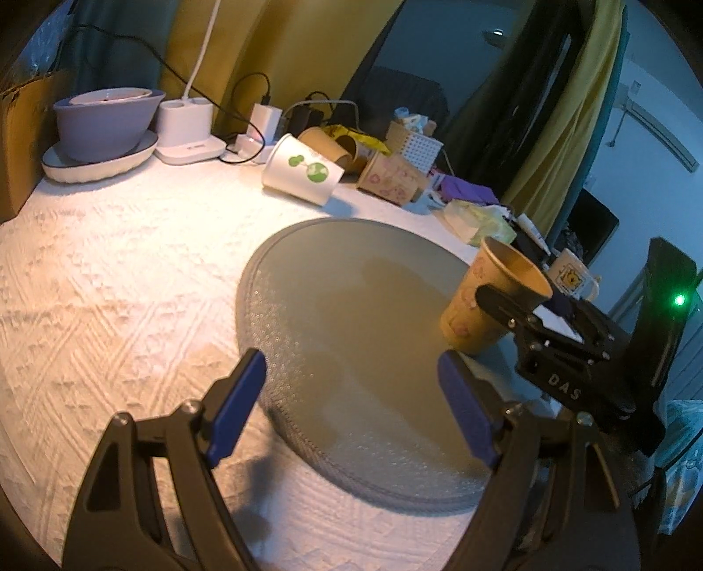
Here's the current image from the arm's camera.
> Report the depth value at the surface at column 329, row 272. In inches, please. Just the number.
8.9
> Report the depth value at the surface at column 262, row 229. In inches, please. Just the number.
9.4
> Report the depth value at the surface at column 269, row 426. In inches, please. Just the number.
4.6
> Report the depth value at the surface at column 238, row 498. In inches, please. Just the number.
3.3
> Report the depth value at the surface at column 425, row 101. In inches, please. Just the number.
25.1
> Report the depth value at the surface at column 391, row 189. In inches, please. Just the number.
15.5
